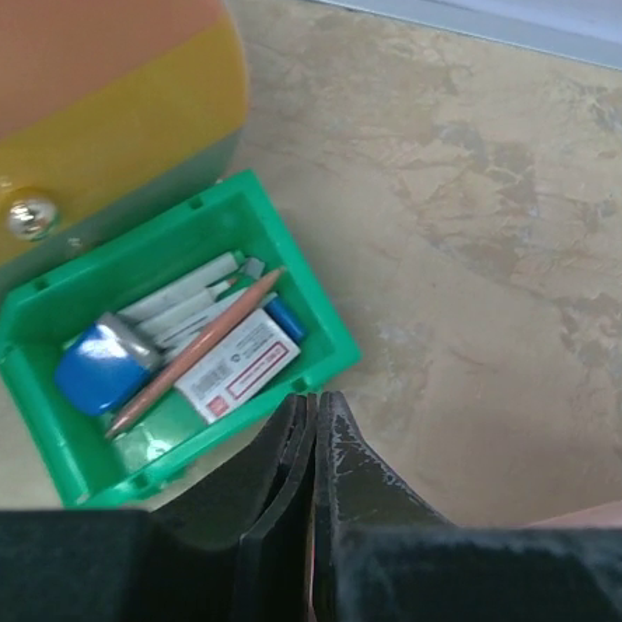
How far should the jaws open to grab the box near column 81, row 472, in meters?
Maybe 0.118 m.
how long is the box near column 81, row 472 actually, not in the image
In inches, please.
About 7.1 in.
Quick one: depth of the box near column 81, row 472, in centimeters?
Maybe 32.0 cm.
